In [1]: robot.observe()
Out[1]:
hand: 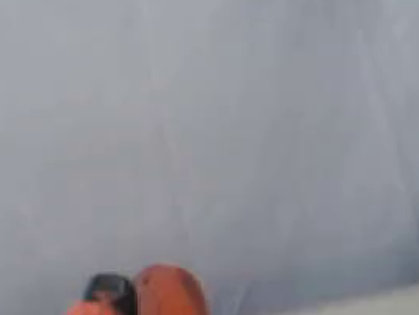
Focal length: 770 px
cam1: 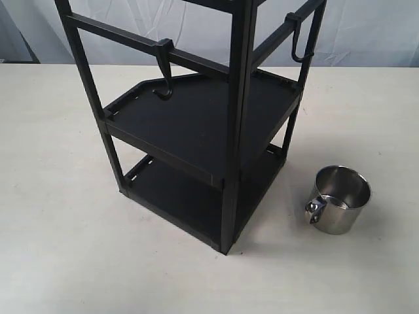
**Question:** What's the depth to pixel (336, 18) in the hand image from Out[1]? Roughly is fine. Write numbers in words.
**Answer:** seven hundred forty-four millimetres

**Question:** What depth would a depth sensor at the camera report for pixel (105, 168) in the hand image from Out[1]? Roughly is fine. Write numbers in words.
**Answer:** seven hundred fifty-three millimetres

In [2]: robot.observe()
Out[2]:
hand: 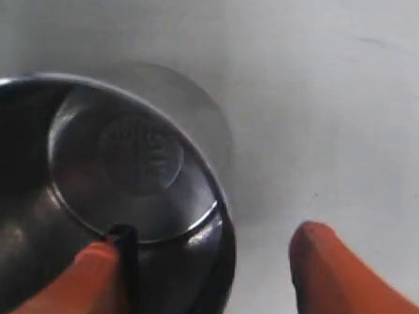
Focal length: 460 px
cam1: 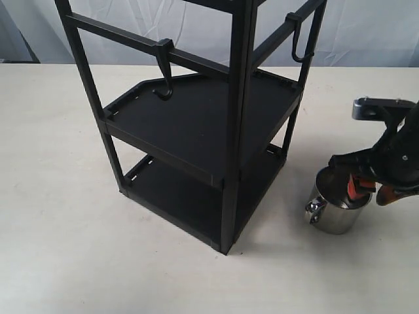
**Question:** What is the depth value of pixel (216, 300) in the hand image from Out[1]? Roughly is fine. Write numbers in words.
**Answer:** seven hundred ninety-four millimetres

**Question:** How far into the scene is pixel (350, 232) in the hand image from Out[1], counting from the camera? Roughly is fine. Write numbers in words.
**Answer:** seven hundred ninety-seven millimetres

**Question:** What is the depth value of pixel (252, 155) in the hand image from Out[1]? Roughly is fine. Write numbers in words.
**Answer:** seven hundred sixty-seven millimetres

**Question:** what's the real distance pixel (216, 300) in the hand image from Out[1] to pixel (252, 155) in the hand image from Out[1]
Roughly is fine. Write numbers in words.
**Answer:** one hundred fifty-three millimetres

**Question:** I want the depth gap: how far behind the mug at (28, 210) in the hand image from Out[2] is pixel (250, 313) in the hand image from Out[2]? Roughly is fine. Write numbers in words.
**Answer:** twenty-eight millimetres

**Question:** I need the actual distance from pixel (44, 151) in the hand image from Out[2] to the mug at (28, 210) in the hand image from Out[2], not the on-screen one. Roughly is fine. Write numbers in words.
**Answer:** twenty-three millimetres

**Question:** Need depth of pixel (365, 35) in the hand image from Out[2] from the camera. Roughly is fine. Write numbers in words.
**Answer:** one hundred seventy-one millimetres

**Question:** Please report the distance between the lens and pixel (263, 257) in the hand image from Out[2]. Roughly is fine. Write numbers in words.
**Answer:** one hundred ninety-four millimetres

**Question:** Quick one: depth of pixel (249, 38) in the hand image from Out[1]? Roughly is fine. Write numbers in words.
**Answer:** seven hundred thirty-nine millimetres

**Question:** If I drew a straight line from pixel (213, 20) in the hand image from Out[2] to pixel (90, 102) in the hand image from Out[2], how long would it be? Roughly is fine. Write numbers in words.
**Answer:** fifty-seven millimetres

